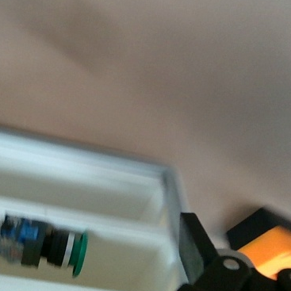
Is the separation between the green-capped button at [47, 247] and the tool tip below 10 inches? yes
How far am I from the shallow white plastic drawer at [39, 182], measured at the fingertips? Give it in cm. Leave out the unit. 19.1
